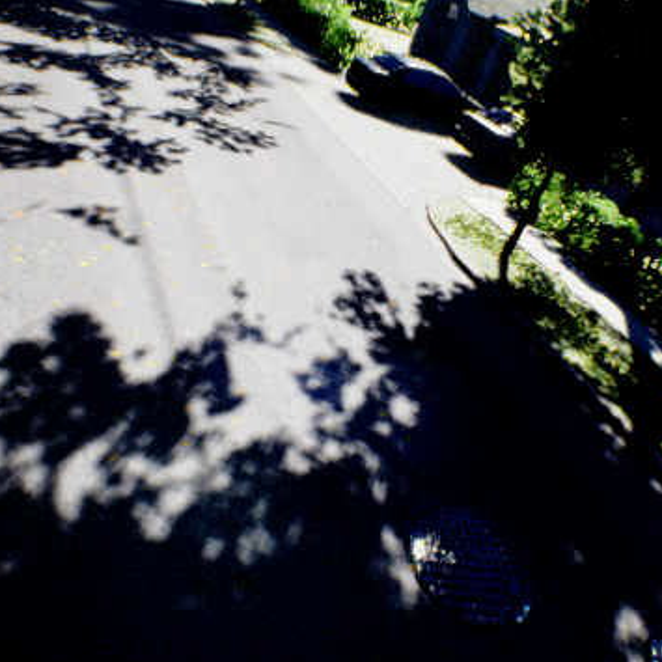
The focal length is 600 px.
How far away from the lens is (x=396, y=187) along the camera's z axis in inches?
485

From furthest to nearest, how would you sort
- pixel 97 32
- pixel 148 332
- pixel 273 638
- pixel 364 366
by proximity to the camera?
pixel 97 32
pixel 364 366
pixel 148 332
pixel 273 638

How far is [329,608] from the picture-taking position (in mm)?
4557

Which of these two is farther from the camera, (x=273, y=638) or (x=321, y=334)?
(x=321, y=334)

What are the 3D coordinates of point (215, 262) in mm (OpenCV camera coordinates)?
(-1474, -927, 7689)

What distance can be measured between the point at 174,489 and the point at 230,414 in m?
0.97

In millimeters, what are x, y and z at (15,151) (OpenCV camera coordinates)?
(-4409, -2546, 8262)

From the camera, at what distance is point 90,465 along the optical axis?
4809mm

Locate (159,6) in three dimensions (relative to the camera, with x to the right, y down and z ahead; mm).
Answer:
(-5895, -11213, 19441)

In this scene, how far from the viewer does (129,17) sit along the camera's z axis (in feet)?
54.7

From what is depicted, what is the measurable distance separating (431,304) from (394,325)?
108cm

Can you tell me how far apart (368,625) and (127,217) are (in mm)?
5707

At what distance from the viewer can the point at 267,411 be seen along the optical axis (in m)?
5.89

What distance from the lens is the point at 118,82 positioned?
1189 cm

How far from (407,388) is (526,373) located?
2119 mm

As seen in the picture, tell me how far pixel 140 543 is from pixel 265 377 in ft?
7.10

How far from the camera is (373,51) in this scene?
1093 inches

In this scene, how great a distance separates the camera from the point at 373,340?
295 inches

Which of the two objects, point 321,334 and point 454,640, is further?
point 321,334

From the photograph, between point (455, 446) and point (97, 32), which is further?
point (97, 32)

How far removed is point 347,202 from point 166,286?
480 cm

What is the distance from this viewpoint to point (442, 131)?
60.1 feet

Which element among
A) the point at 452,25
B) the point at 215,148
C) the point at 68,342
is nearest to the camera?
the point at 68,342
